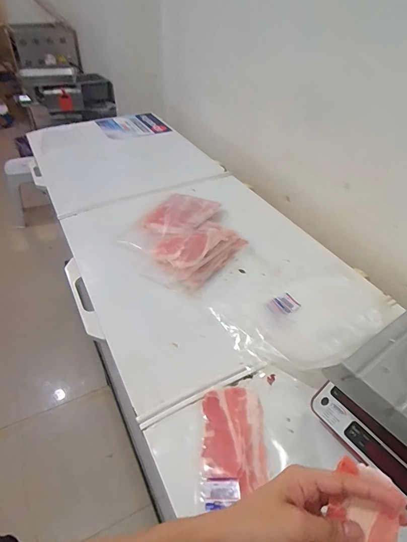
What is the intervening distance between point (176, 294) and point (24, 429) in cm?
131.9

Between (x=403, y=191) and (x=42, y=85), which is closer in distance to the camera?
(x=403, y=191)

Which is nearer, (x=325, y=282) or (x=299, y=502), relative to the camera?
(x=299, y=502)

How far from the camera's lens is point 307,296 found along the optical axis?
0.861m

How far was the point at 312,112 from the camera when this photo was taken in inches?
46.72

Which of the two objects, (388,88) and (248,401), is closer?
(248,401)

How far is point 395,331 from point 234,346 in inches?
12.03

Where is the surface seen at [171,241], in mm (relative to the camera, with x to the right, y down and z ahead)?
(-89, -81, 960)

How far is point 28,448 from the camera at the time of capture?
5.372 ft

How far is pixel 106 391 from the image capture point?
5.657 feet

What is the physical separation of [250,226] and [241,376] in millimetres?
527

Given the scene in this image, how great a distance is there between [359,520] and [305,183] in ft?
3.372

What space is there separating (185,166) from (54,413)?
4.698ft

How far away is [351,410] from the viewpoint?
0.587m

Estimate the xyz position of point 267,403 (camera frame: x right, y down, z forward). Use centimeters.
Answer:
(12.0, 24.8, 65.4)

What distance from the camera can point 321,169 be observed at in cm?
113.2

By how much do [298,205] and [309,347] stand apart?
2.052ft

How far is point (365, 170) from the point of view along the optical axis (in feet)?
3.136

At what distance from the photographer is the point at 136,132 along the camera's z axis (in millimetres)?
1662

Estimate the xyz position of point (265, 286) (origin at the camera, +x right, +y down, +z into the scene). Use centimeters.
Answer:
(15.7, 3.9, 88.5)

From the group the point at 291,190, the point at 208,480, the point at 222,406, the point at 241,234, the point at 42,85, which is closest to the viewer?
the point at 208,480

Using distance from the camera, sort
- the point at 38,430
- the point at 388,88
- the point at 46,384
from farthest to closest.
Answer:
1. the point at 46,384
2. the point at 38,430
3. the point at 388,88

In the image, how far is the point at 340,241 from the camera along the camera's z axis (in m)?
1.078
